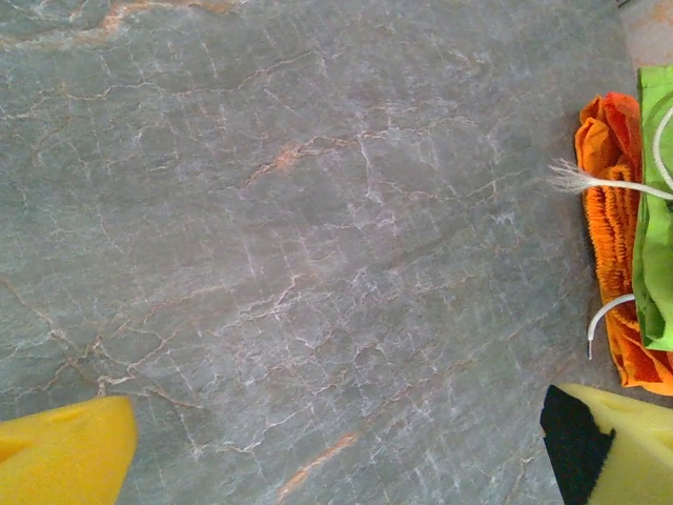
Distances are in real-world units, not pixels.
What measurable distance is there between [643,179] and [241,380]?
396mm

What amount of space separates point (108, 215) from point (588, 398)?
0.648 feet

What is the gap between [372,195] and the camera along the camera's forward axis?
28.0 cm

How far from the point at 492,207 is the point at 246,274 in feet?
0.737

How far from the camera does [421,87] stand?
1.080 feet

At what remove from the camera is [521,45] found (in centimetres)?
42.6

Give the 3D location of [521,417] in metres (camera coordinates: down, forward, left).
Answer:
(0.125, 0.313, -0.145)

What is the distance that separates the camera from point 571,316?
37.5 centimetres

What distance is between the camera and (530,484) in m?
0.304

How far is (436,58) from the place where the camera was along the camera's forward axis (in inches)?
13.69

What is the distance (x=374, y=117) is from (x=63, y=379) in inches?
9.53

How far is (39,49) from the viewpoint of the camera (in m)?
0.192

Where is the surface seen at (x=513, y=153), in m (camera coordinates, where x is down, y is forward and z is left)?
(-0.092, 0.379, -0.168)

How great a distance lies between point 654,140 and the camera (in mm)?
367

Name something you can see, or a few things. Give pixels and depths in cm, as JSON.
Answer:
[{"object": "orange shorts", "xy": [615, 264], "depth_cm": 40.3}]

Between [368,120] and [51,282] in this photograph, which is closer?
[51,282]

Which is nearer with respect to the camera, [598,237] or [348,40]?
[348,40]

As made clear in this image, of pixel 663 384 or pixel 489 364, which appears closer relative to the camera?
pixel 489 364
